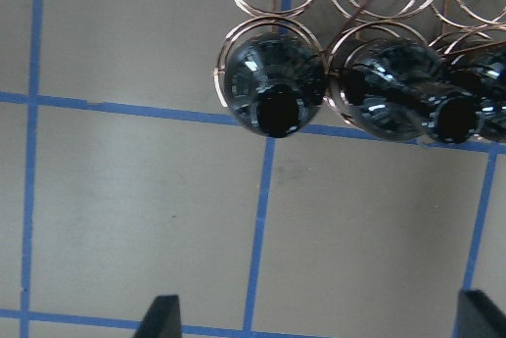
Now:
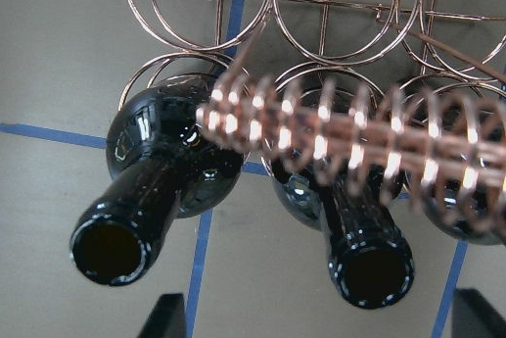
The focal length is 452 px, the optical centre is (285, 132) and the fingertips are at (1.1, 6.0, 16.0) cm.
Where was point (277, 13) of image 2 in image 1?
out of view
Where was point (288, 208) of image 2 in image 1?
[366, 125]
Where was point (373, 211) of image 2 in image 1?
[446, 87]
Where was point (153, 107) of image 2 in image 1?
[254, 51]
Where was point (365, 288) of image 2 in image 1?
[452, 127]
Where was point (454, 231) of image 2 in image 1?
[491, 134]
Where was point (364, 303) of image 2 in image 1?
[451, 139]
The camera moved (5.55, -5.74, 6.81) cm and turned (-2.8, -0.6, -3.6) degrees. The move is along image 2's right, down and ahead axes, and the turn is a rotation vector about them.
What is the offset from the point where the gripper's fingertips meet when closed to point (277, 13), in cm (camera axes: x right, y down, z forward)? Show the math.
Same point in image 1: out of view, so can't triangulate
Depth ≈ 31.7 cm
Right of the camera = (x − centre x) × depth / focal length = (277 − 285) × 31.7 / 452 = -0.6 cm
Down from the camera = (y − centre y) × depth / focal length = (13 − 132) × 31.7 / 452 = -8.3 cm
From the fingertips = (right, down, depth) − fingertips = (-0.6, -8.3, 31.7) − (1.1, 6.0, 16.0) = (-1.7, -14.3, 15.7) cm
Is that point where the fingertips would close? no
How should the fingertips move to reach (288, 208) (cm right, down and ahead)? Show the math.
Same point in image 1: (366, 125)
Lens distortion: small
Corrected for the turn = (366, 125) rotated by (2.8, 0.6, 3.6) degrees = (372, 108)
Parallax in y = 108 − 208 = -100 px
Pixels from centre = 108 − 132 = -24 px
Depth = (focal length × move down − pixels from centre × move ahead) / parallax = (452 × (-5.74) − (-24) × 6.81) / (-100) = (-2594.48 − (-163.44)) / (-100) = -2431.04 / (-100) = 24.3 cm
Right of the camera = (x − centre x) × depth / focal length = (288 − 285) × 24.3 / 452 = 0.2 cm
Down from the camera = (y − centre y) × depth / focal length = (208 − 132) × 24.3 / 452 = 4.1 cm
From the fingertips = (right, down, depth) − fingertips = (0.2, 4.1, 24.3) − (1.1, 6.0, 16.0) = (-0.9, -1.9, 8.3) cm
Is that point where the fingertips would close? no
